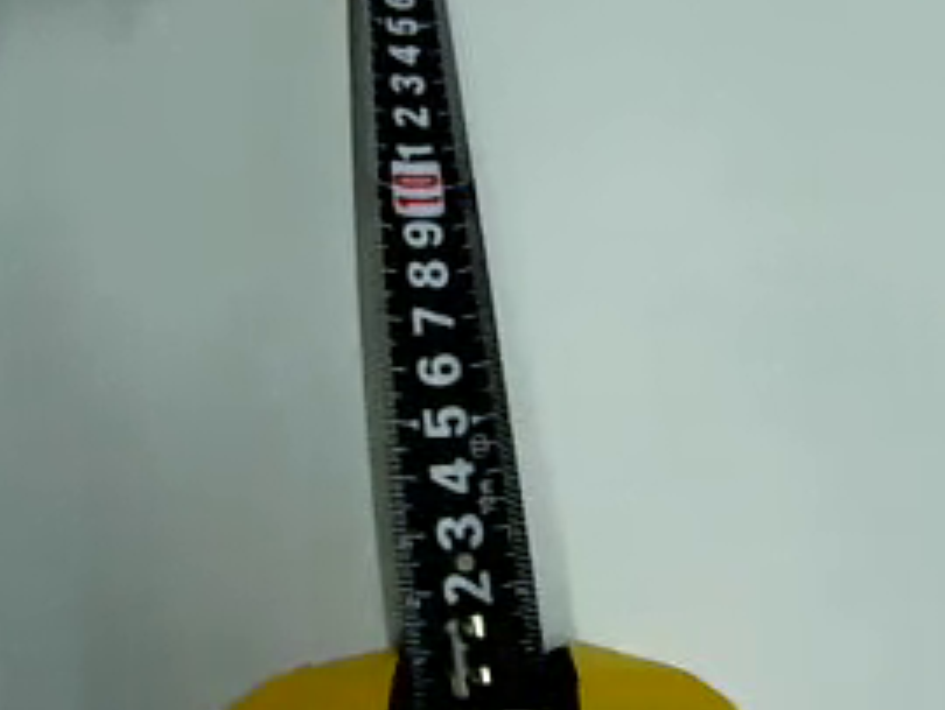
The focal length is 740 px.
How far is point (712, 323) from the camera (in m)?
0.151
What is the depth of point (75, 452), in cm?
14.3
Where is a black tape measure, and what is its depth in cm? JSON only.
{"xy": [449, 487], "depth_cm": 11.9}
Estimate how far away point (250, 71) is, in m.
0.182
